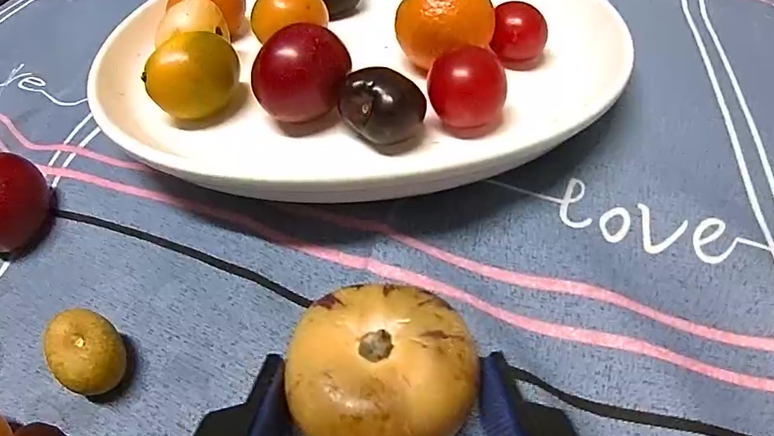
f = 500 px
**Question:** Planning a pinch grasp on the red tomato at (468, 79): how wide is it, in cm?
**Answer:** 2.9 cm

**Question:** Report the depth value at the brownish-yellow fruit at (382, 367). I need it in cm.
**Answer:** 10.4 cm

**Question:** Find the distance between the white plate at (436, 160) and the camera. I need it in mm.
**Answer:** 136 mm

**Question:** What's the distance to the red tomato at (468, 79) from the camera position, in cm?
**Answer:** 17.3 cm

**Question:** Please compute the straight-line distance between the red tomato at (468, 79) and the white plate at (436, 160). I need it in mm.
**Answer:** 54 mm

